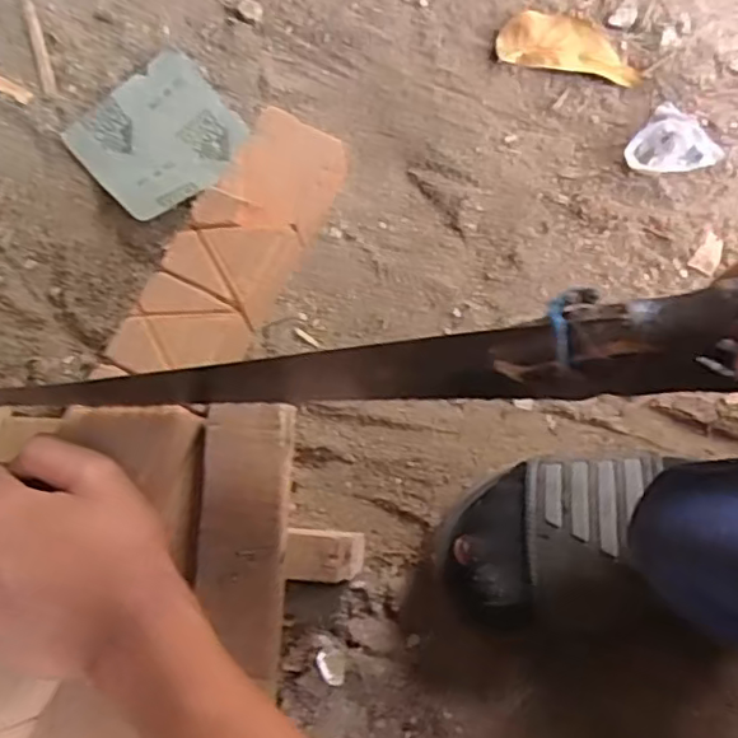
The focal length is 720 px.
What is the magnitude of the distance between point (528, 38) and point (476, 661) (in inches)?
17.25

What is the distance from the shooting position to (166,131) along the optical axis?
1.824 ft

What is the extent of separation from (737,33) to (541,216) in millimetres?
208

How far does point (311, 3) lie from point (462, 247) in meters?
0.23

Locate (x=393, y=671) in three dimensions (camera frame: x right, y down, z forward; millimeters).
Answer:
(16, 193, 462)

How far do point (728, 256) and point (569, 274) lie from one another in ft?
0.36

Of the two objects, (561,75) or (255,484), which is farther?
(561,75)

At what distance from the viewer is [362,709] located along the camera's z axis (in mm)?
465

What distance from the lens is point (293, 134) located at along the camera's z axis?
39.5cm

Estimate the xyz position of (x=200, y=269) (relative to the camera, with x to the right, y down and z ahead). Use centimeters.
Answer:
(-8.6, -5.1, 36.7)

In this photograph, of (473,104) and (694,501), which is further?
(473,104)

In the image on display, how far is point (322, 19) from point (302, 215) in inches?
10.38

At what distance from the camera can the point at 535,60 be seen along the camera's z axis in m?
0.54

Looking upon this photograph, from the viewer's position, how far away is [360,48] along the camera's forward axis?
1.839ft

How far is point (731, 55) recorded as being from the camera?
0.53 m

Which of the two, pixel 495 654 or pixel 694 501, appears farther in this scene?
pixel 495 654

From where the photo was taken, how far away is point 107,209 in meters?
0.54

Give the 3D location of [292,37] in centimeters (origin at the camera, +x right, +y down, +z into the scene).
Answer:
(-6.0, -26.0, 56.5)

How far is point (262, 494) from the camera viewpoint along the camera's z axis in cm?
36.5

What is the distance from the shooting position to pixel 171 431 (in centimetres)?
36.9

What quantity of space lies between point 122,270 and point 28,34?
20.5 cm

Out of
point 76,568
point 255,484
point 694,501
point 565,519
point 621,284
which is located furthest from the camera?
point 621,284

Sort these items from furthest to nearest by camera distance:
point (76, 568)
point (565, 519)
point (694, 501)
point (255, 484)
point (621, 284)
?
point (621, 284) → point (565, 519) → point (255, 484) → point (76, 568) → point (694, 501)
